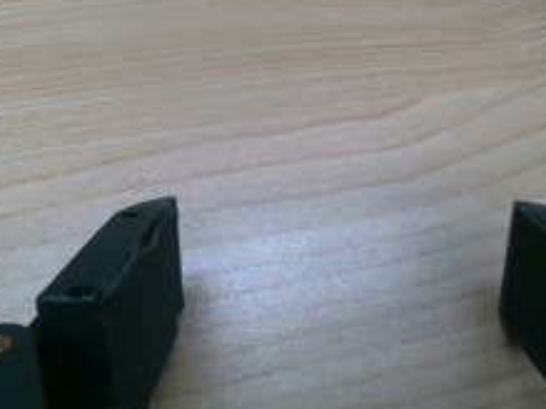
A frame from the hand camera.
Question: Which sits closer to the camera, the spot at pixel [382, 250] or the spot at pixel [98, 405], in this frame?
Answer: The spot at pixel [98, 405].

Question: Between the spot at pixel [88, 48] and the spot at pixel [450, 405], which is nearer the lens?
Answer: The spot at pixel [450, 405].

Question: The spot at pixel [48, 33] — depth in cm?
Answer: ~15cm.

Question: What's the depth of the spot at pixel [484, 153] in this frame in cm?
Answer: ~13cm.

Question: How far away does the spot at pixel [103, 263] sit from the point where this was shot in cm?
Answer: ~7cm.

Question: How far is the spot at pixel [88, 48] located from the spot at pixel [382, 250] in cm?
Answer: ~9cm.

